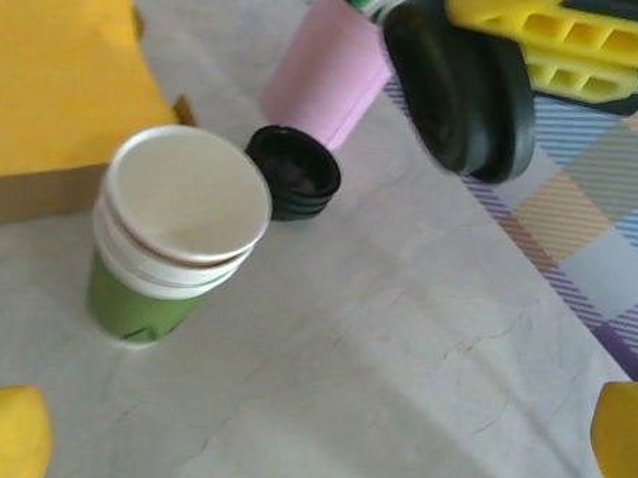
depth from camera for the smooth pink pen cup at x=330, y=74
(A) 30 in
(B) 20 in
(B)
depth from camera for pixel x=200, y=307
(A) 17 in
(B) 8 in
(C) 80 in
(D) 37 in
(A)
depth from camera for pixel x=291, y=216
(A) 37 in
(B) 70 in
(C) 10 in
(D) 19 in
(D)
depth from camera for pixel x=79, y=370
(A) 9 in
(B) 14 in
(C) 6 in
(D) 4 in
(B)
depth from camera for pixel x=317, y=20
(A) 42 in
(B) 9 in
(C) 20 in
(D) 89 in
(C)
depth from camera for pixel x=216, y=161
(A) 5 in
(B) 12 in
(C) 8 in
(B)
